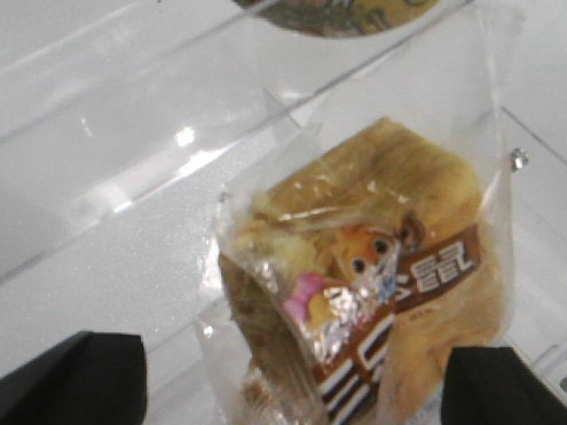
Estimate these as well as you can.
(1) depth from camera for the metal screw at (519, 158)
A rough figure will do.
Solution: Roughly 355 mm.
